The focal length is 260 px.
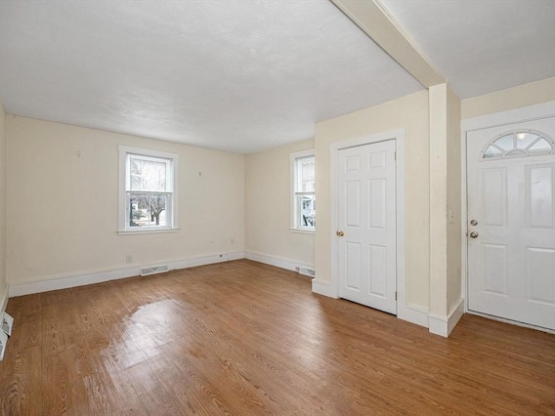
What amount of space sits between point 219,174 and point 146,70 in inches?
142

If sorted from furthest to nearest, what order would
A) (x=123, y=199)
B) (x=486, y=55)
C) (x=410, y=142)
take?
(x=123, y=199), (x=410, y=142), (x=486, y=55)

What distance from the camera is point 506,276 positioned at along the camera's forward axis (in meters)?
2.88

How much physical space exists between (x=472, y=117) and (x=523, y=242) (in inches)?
58.8

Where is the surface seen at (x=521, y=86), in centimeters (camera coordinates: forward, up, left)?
(272, 127, -256)

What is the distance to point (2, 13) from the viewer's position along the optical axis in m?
1.76

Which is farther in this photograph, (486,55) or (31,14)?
(486,55)

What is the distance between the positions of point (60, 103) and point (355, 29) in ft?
11.6

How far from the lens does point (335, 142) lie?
370cm

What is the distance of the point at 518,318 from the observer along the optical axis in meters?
2.81

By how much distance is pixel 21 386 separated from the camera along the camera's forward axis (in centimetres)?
192

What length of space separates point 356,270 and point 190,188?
3786 millimetres

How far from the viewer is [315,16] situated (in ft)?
5.82

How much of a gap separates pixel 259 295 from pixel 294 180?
8.02 feet

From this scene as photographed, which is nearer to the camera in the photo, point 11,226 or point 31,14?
point 31,14

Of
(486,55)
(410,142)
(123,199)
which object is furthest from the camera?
(123,199)

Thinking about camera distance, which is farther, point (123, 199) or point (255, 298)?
point (123, 199)

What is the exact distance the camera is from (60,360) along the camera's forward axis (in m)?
2.22

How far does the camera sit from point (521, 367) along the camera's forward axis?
6.87 feet

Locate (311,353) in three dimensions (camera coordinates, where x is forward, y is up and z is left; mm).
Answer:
(2323, -1290, -301)

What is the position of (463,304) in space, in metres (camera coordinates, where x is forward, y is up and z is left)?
(3.11, -1.15, -2.23)

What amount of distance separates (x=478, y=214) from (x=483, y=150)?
0.74 m

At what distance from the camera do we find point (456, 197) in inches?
118
